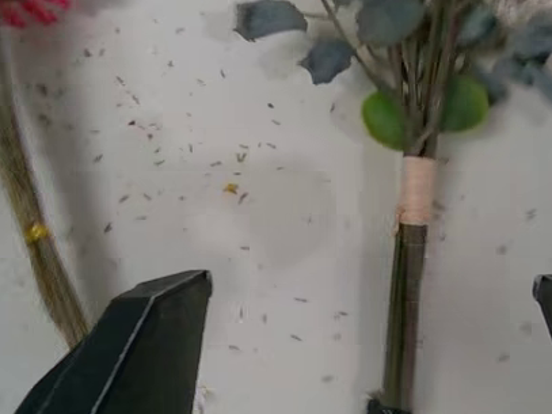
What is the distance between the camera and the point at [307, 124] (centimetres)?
19.8 centimetres
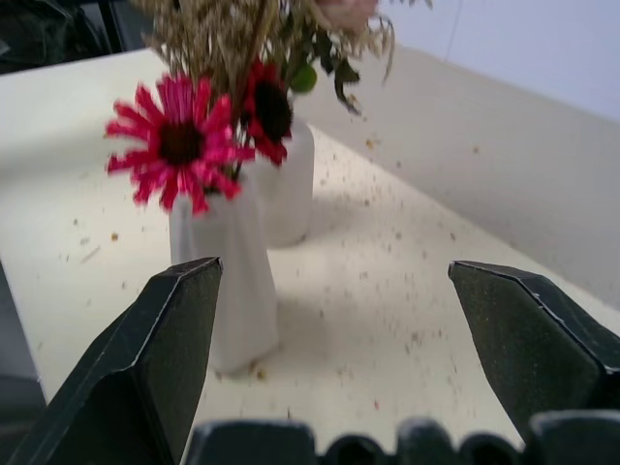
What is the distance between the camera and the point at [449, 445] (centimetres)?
5.1 centimetres
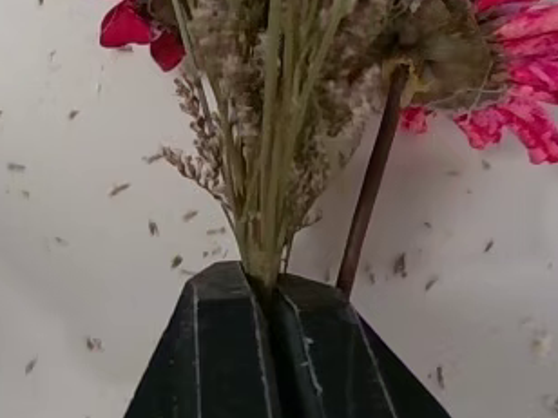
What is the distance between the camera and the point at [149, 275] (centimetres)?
13.3 centimetres
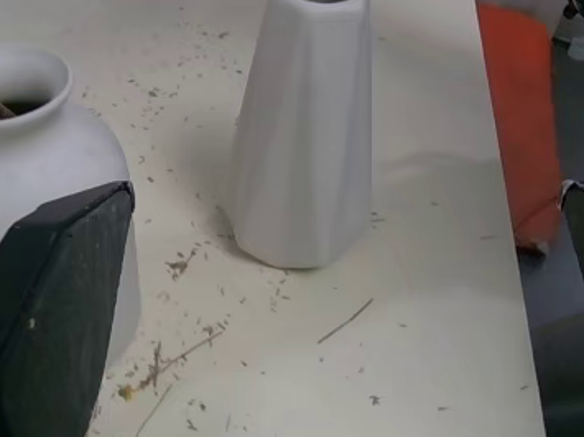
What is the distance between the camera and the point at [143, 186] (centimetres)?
36.8 centimetres
